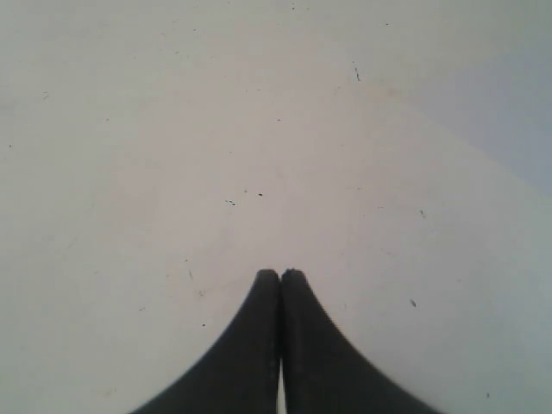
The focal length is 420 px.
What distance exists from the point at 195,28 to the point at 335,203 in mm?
343

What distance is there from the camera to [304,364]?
0.238 feet

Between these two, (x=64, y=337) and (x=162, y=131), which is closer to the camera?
(x=64, y=337)

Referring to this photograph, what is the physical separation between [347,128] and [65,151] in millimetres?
249

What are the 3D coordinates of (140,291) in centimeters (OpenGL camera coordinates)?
(-8.5, -6.5, -26.8)

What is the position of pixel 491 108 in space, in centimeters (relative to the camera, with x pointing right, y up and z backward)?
(20.6, 7.6, -40.7)

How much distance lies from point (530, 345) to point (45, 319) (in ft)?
0.920

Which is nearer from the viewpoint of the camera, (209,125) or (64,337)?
(64,337)

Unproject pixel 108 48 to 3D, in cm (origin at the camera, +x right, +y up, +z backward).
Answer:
(-19.8, 16.5, -50.9)

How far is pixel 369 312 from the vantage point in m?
0.256

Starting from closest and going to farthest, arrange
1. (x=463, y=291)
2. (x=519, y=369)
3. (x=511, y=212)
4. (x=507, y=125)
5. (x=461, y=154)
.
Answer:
(x=519, y=369) → (x=463, y=291) → (x=511, y=212) → (x=461, y=154) → (x=507, y=125)

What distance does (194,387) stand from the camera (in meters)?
0.065

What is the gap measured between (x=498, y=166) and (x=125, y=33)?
0.451m

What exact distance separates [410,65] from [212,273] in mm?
327

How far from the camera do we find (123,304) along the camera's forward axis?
0.860 ft

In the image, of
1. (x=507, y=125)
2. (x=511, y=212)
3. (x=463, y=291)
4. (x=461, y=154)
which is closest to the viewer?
(x=463, y=291)

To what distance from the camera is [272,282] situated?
107mm

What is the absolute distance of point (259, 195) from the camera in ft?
1.078

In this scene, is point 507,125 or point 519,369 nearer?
point 519,369

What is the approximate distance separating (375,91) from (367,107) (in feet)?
0.099

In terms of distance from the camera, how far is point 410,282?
0.888 feet

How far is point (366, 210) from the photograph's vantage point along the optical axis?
1.034ft

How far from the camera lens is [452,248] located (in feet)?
0.948
